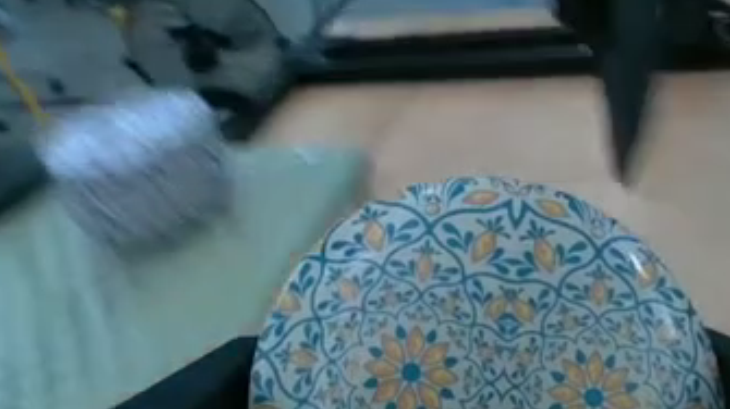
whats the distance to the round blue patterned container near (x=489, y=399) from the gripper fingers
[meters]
0.024 m
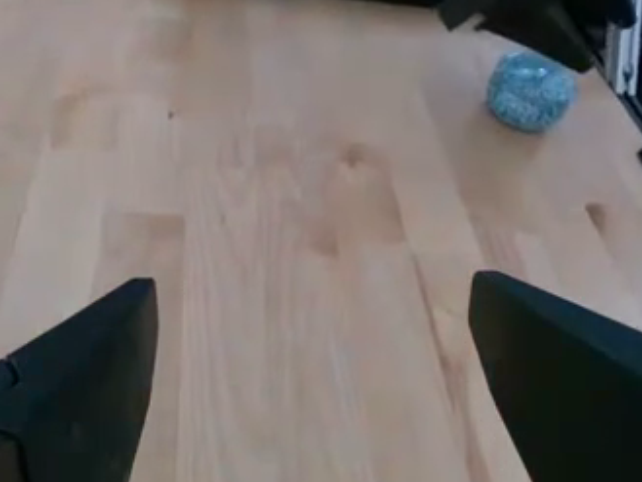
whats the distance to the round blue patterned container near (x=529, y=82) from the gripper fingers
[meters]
0.431 m
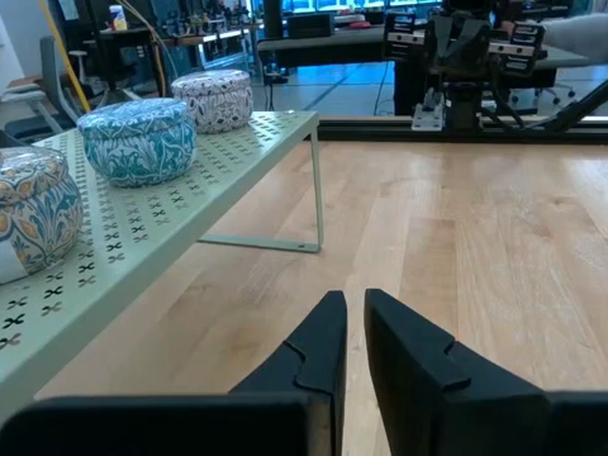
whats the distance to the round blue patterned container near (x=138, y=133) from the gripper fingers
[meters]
0.160 m
